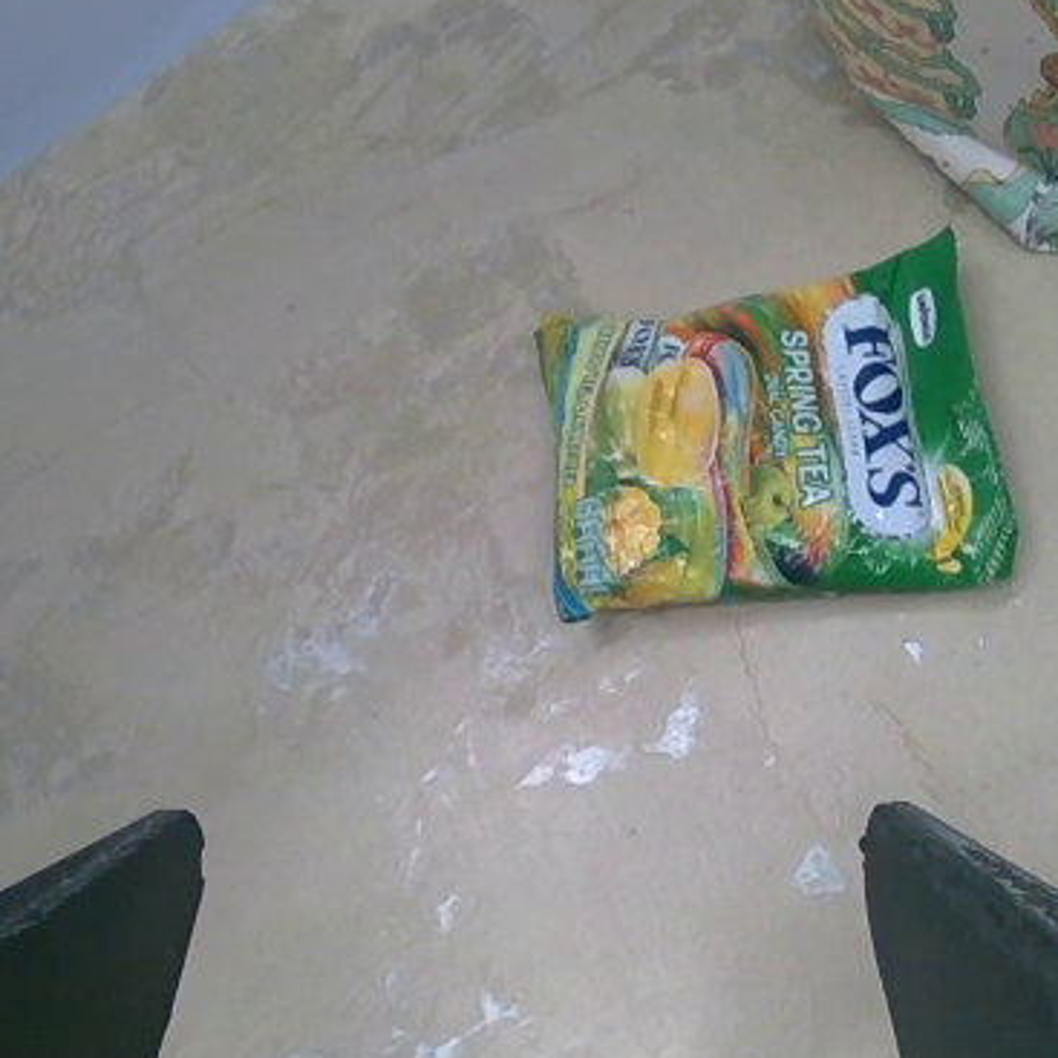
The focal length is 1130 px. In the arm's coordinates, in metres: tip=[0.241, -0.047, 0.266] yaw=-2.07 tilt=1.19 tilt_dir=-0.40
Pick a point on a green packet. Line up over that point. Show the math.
Green packet: at (791, 442)
Going straight down, the gripper lands at: (747, 962)
Gap right in the picture ≈ 0.029 m
Gap up in the picture ≈ 0.174 m
Picture right, in the arm's axes = (cos(yaw), sin(yaw)) = (cos(-2.07), sin(-2.07)) = (-0.479, -0.878)
Picture up, in the arm's axes = (-sin(yaw), cos(yaw)) = (0.878, -0.479)
Move = gap right × picture right + gap up × picture up = 0.029 × (-0.479, -0.878) + 0.174 × (0.878, -0.479) = (0.139, -0.109) m
Target = tip + move = (0.241, -0.047) + (0.139, -0.109) = (0.380, -0.156) m
Distance to move = √(0.139² + (-0.109)²) = 0.177 m
Lined up to begin with (within 0.02 m)? 0.177 ≥ 0.02, so no
